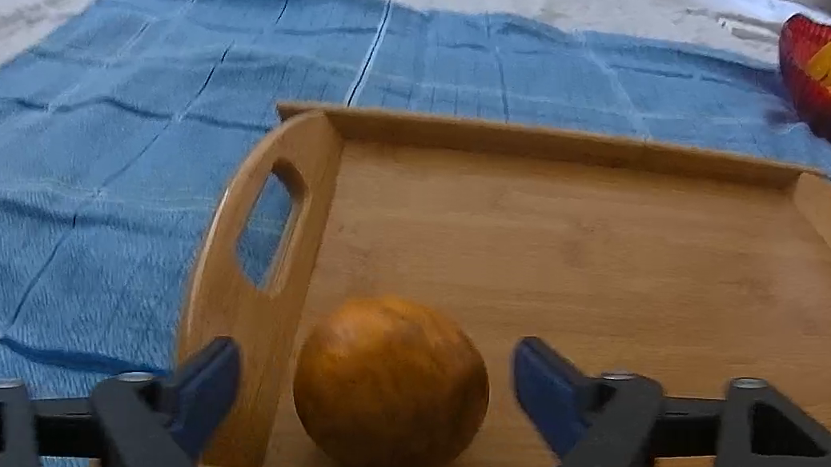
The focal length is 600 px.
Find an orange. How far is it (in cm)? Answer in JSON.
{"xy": [392, 390], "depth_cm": 14.0}
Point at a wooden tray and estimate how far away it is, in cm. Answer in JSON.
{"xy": [607, 241], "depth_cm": 27.8}
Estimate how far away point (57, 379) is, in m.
0.187
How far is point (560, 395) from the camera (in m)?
0.106
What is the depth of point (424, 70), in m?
0.471
